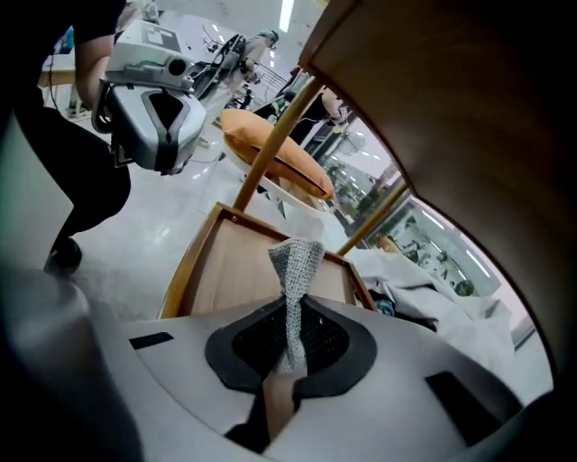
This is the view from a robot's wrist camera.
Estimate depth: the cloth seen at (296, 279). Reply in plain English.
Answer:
The cloth seen at (296, 279) sits 10 cm from the camera.
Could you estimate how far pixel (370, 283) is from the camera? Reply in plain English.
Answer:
Pixel (370, 283) has a depth from the camera of 39 cm.
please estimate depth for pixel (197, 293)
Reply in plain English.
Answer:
Measured from the camera, pixel (197, 293) is 10 cm away.
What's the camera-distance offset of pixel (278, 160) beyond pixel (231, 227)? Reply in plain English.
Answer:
The additional distance from the camera to pixel (278, 160), beyond pixel (231, 227), is 20 cm.
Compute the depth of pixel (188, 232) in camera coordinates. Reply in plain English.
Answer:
The image puts pixel (188, 232) at a depth of 60 cm.
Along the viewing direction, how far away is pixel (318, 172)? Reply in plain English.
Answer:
The range from the camera to pixel (318, 172) is 51 cm.
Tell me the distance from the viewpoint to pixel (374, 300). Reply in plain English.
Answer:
Along the camera's viewing axis, pixel (374, 300) is 34 cm out.
